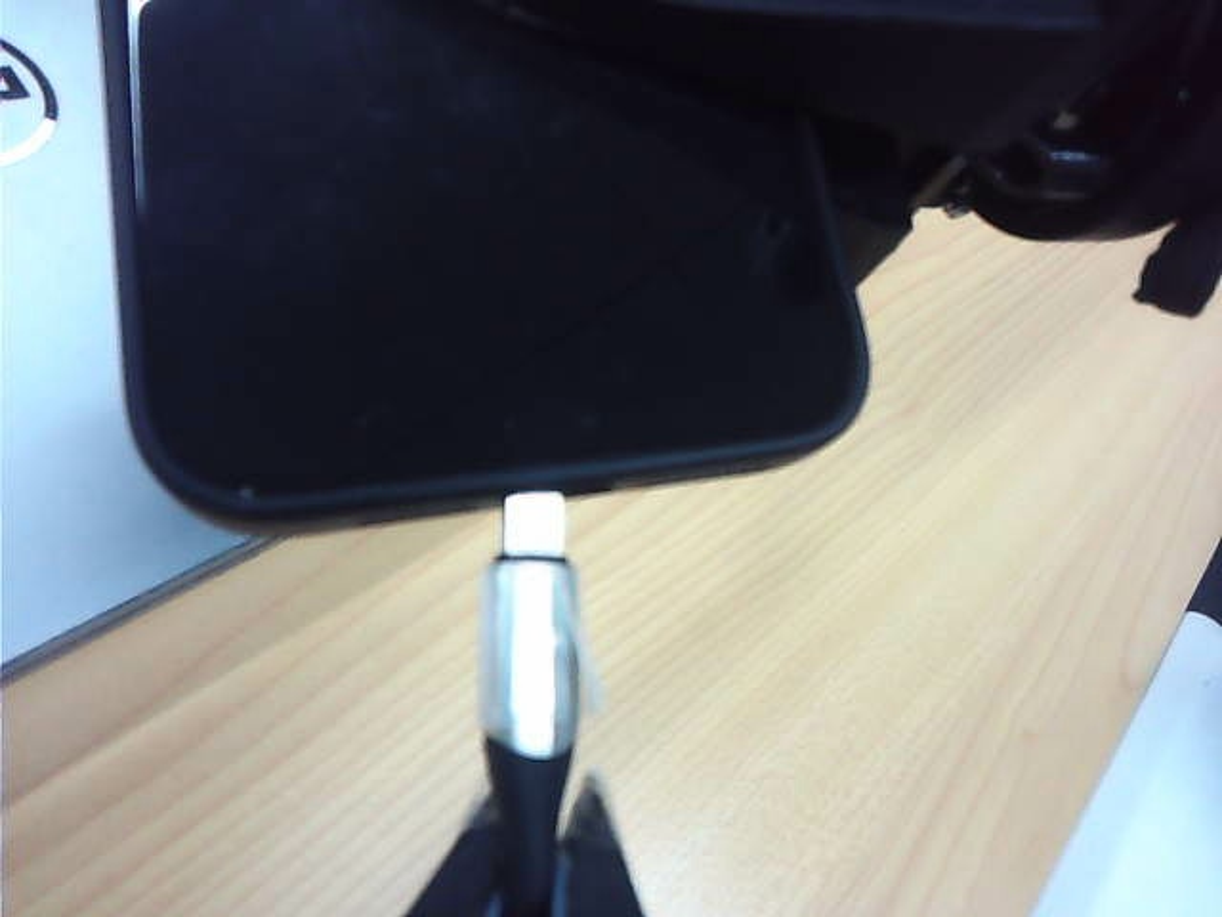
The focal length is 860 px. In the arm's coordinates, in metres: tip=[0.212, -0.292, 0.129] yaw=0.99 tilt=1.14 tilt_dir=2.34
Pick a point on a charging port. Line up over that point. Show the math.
Charging port: pixel (537, 482)
Going straight down, the gripper lands at: (357, 903)
Offset right in the picture: about -0.012 m, ignoring height (the point only appears right of the landing spot because of the viewpoint)
Offset up in the picture: about 0.024 m
Picture right, in the arm's axes = (cos(yaw), sin(yaw)) = (cos(0.99), sin(0.99)) = (0.549, 0.836)
Picture up, in the arm's axes = (-sin(yaw), cos(yaw)) = (-0.836, 0.549)
Move = offset right * picture right + offset up * picture up = -0.012 * (0.549, 0.836) + 0.024 * (-0.836, 0.549) = (-0.027, 0.003) m
New position = tip + move = (0.212, -0.292) + (-0.027, 0.003) = (0.185, -0.289) m
Length of the move = sqrt((-0.027)^2 + 0.003^2) = 0.027 m
Lined up already (within 0.02 m)? 0.027 >= 0.02, so no
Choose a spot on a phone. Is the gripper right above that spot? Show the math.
Phone: pixel (480, 237)
Going straight down, the gripper lands at: (357, 903)
Offset right in the picture: about -0.022 m, ignoring height (the point only appears right of the landing spot because of the viewpoint)
Offset up in the picture: about 0.049 m
Picture right, in the arm's axes = (cos(yaw), sin(yaw)) = (cos(0.99), sin(0.99)) = (0.549, 0.836)
Picture up, in the arm's axes = (-sin(yaw), cos(yaw)) = (-0.836, 0.549)
Move = offset right * picture right + offset up * picture up = -0.022 * (0.549, 0.836) + 0.049 * (-0.836, 0.549) = (-0.053, 0.009) m
New position = tip + move = (0.212, -0.292) + (-0.053, 0.009) = (0.159, -0.283) m
Length of the move = sqrt((-0.053)^2 + 0.009^2) = 0.054 m
Lined up (within 0.02 m)? 0.054 >= 0.02, so no
